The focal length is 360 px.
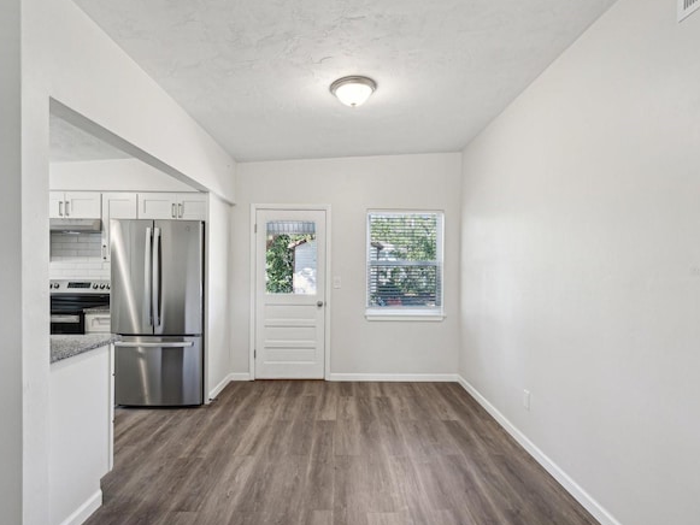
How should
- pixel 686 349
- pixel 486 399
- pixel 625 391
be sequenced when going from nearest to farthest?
1. pixel 686 349
2. pixel 625 391
3. pixel 486 399

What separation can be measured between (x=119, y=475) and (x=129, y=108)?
2251mm

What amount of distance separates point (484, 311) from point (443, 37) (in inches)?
92.7

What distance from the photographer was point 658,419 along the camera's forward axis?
1529 mm

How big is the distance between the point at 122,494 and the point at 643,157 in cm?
325

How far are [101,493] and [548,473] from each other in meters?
2.70

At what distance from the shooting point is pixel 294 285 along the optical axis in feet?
13.9

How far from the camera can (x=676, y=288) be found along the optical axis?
1464mm

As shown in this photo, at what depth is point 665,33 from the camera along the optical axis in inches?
60.9

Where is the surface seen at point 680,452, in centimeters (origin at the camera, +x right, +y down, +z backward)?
(133, 76, -142)

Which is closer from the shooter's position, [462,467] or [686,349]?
[686,349]

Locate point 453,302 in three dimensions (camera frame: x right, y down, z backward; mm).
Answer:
(1213, 477, -4190)

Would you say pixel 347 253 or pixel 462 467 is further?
pixel 347 253

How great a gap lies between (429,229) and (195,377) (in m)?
2.98

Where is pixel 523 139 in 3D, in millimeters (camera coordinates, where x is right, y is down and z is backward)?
(1322, -936, -2759)

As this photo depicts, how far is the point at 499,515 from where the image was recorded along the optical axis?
188 cm

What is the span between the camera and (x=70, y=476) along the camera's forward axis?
175 cm

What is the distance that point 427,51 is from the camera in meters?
2.19

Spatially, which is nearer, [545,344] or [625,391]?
[625,391]

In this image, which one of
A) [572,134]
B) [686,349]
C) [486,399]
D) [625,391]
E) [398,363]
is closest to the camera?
[686,349]

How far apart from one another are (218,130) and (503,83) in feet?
7.89

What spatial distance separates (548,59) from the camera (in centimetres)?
234

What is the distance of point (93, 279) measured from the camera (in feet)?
12.3
